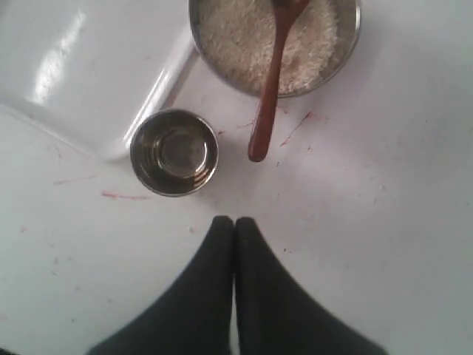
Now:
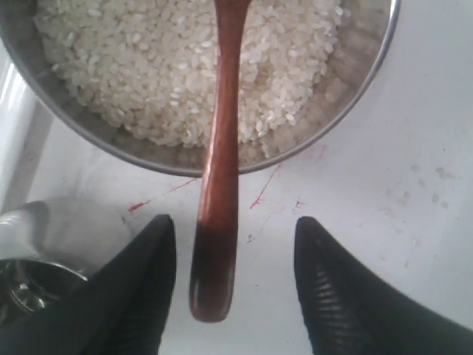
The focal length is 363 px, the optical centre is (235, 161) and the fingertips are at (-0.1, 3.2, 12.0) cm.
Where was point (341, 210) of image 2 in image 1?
[334, 157]
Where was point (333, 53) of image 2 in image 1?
[331, 58]
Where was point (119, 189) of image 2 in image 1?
[212, 121]
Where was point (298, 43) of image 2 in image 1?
[313, 50]
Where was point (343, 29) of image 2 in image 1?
[337, 46]
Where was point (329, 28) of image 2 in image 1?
[329, 45]
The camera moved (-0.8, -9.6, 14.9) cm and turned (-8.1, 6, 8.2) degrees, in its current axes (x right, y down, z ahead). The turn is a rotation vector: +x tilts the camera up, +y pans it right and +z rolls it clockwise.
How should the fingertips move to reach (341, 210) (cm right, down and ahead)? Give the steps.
In image 1: (334, 157)
Lens distortion: small
With the camera's turn undone = (334, 157) rotated by (8.1, -6, -8.2) degrees = (290, 95)
Shift in y = 95 - 210 = -115 px
Pixels from centre = 95 - 161 = -66 px
Depth = (focal length * move down - pixels from centre * move ahead) / shift = (363 * (-9.6) - (-66) * 14.9) / (-115) = (-3484.8 - (-983.4)) / (-115) = -2501.4 / (-115) = 21.8 cm
Right of the camera = (x - centre x) * depth / focal length = (341 - 235) * 21.8 / 363 = 6.4 cm
Down from the camera = (y - centre y) * depth / focal length = (210 - 161) * 21.8 / 363 = 2.9 cm
From the fingertips = (right, down, depth) - fingertips = (6.4, 2.9, 21.8) - (-0.1, 3.2, 12.0) = (6.5, -0.3, 9.8) cm
Between the fingers? no
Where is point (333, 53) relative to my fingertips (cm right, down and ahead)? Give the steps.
In image 1: (331, 58)
Lens distortion: small
With the camera's turn undone = (331, 58) rotated by (8.1, -6, -8.2) degrees = (276, -8)
Shift in y = -8 - 53 = -61 px
Pixels from centre = -8 - 161 = -169 px
Depth = (focal length * move down - pixels from centre * move ahead) / shift = (363 * (-9.6) - (-169) * 14.9) / (-61) = (-3484.8 - (-2518.1)) / (-61) = -966.7 / (-61) = 15.8 cm
Right of the camera = (x - centre x) * depth / focal length = (333 - 235) * 15.8 / 363 = 4.3 cm
Down from the camera = (y - centre y) * depth / focal length = (53 - 161) * 15.8 / 363 = -4.7 cm
From the fingertips = (right, down, depth) - fingertips = (4.3, -4.7, 15.8) - (-0.1, 3.2, 12.0) = (4.4, -7.9, 3.8) cm
Between the fingers? no
